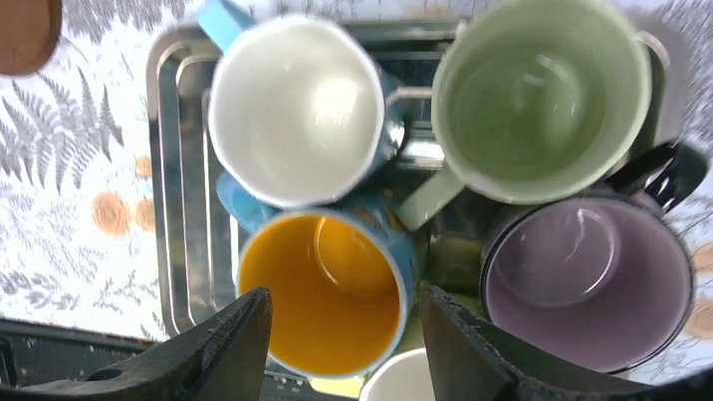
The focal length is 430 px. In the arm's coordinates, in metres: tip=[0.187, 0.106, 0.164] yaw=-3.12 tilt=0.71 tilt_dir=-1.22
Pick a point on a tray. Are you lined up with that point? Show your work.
Tray: at (201, 238)
Going straight down, the gripper lands at: (410, 223)
Offset right in the image: about -0.167 m
Offset up in the image: about -0.017 m
Image right, in the arm's axes = (cos(yaw), sin(yaw)) = (cos(-3.12), sin(-3.12)) = (-1.000, -0.022)
Image up, in the arm's axes = (-sin(yaw), cos(yaw)) = (0.022, -1.000)
Move = offset right * image right + offset up * image up = -0.167 * (-1.000, -0.022) + (-0.017) * (0.022, -1.000) = (0.167, 0.021) m
Goal = tip + move = (0.187, 0.106) + (0.167, 0.021) = (0.354, 0.127) m
Distance to move = sqrt(0.167^2 + 0.021^2) = 0.168 m
Lined up (within 0.02 m)? 0.168 >= 0.02, so no
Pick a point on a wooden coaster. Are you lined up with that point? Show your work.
Wooden coaster: at (4, 30)
Going straight down, the gripper lands at: (410, 223)
Offset right in the image: about -0.327 m
Offset up in the image: about 0.149 m
Image right, in the arm's axes = (cos(yaw), sin(yaw)) = (cos(-3.12), sin(-3.12)) = (-1.000, -0.022)
Image up, in the arm's axes = (-sin(yaw), cos(yaw)) = (0.022, -1.000)
Move = offset right * image right + offset up * image up = -0.327 * (-1.000, -0.022) + 0.149 * (0.022, -1.000) = (0.330, -0.142) m
Goal = tip + move = (0.187, 0.106) + (0.330, -0.142) = (0.517, -0.036) m
Distance to move = sqrt(0.330^2 + (-0.142)^2) = 0.359 m
Lined up (within 0.02 m)? 0.359 >= 0.02, so no
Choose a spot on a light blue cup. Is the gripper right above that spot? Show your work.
Light blue cup: at (307, 111)
Going straight down, the gripper lands at: (410, 223)
Offset right in the image: about -0.035 m
Offset up in the image: about 0.068 m
Image right, in the arm's axes = (cos(yaw), sin(yaw)) = (cos(-3.12), sin(-3.12)) = (-1.000, -0.022)
Image up, in the arm's axes = (-sin(yaw), cos(yaw)) = (0.022, -1.000)
Move = offset right * image right + offset up * image up = -0.035 * (-1.000, -0.022) + 0.068 * (0.022, -1.000) = (0.036, -0.067) m
Goal = tip + move = (0.187, 0.106) + (0.036, -0.067) = (0.223, 0.039) m
Distance to move = sqrt(0.036^2 + (-0.067)^2) = 0.076 m
Lined up (within 0.02 m)? 0.076 >= 0.02, so no
